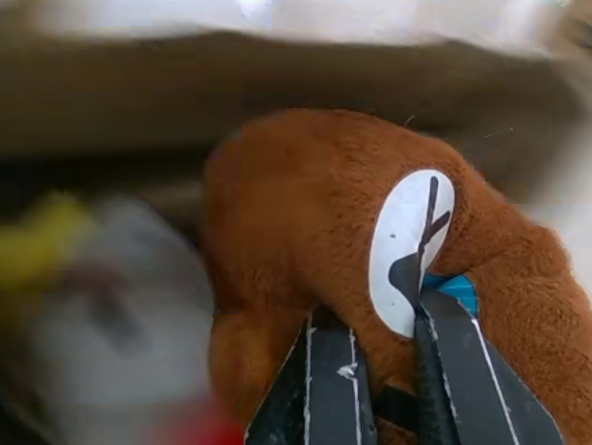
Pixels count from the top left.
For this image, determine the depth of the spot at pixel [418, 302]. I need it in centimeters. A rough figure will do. ~9 cm
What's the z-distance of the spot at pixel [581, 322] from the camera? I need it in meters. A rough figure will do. ~0.10 m
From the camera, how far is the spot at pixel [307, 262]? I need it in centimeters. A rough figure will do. ~9 cm
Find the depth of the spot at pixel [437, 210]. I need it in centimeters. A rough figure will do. ~10 cm
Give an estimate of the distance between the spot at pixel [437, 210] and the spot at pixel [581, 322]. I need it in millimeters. ~34 mm
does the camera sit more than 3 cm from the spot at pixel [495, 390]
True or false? true
